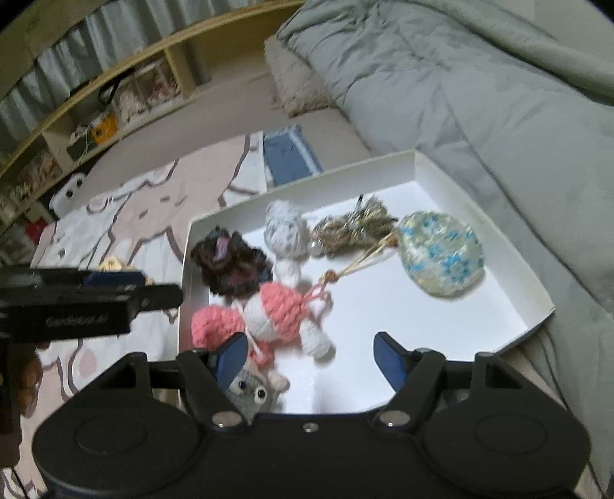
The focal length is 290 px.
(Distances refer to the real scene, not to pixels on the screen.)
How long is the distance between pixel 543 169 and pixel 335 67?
19.03 inches

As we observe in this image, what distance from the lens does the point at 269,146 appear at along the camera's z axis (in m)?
0.511

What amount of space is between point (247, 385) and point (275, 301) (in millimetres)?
73

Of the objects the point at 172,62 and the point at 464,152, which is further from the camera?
the point at 172,62

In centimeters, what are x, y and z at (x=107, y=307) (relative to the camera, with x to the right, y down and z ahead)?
(-10.2, 2.0, 11.3)

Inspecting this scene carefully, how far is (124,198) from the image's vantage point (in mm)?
538

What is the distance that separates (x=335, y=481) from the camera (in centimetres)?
3.9

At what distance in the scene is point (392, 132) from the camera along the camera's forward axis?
379 millimetres

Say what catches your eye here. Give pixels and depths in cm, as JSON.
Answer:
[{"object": "grey crocheted doll", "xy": [253, 393], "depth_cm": 19.8}]

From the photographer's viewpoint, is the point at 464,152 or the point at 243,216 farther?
the point at 243,216

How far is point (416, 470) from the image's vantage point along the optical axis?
0.130ft

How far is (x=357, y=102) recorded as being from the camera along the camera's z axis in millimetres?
461

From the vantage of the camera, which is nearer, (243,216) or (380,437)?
(380,437)

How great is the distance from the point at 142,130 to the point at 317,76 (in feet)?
2.418

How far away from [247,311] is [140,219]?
379 millimetres

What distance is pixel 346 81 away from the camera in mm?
488

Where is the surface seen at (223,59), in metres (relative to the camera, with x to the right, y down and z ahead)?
(-0.411, -0.934, 0.997)

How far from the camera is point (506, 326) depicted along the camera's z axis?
22.0cm
